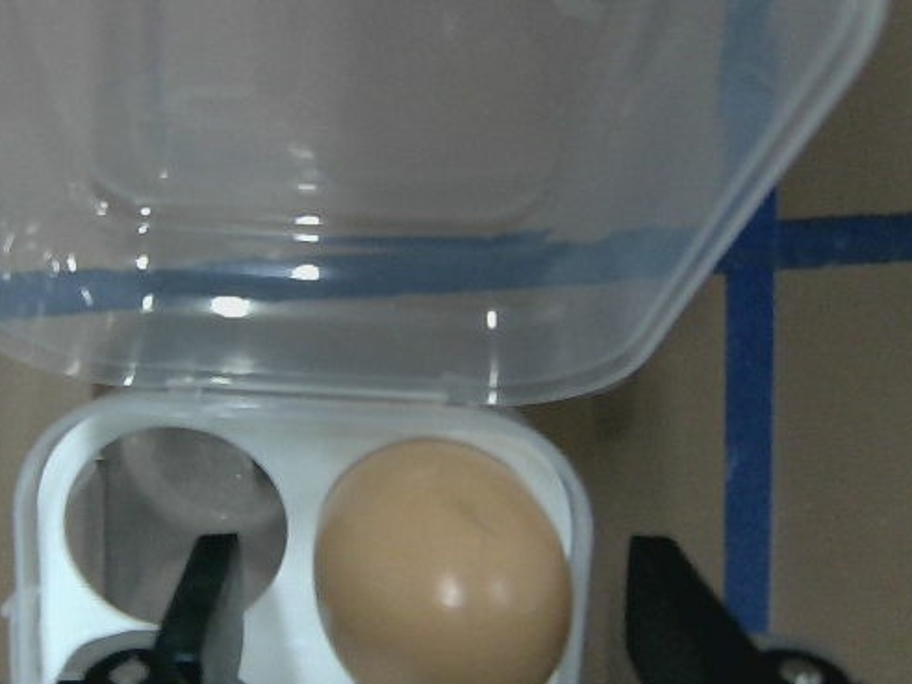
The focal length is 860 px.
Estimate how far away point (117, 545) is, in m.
0.185
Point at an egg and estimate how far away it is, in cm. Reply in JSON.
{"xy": [442, 582], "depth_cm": 12.7}
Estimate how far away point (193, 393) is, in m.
0.151
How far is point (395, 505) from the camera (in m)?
0.136
